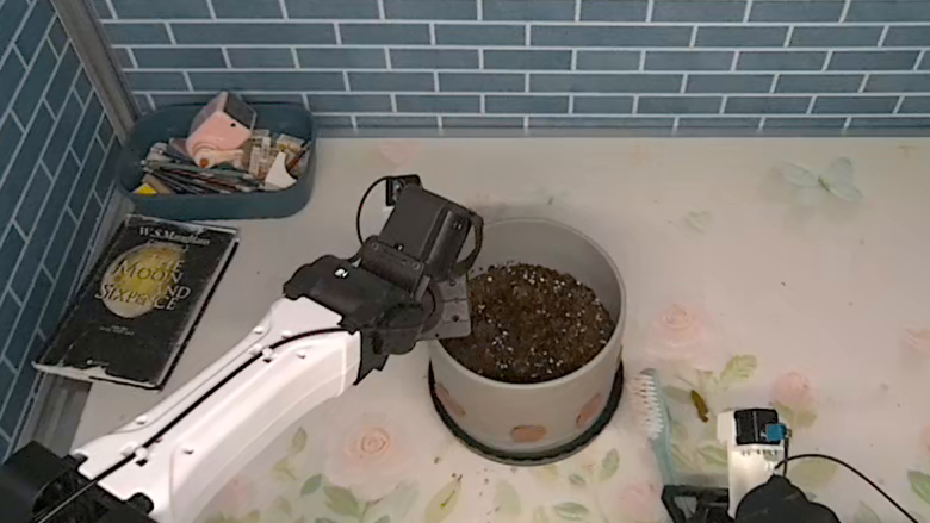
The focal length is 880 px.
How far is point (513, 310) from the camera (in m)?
0.933
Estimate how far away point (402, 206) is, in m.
0.662
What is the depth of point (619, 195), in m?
1.162
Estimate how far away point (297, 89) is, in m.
1.214
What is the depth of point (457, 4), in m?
1.103
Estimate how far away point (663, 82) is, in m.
1.203
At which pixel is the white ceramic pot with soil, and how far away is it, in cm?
(543, 363), 88.5 cm
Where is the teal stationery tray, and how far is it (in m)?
(185, 163), 1.148 m
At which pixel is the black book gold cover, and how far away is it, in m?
(135, 315), 1.019 m
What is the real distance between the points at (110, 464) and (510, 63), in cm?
81.8
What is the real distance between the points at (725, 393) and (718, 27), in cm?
46.8
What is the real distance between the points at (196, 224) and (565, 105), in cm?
52.0
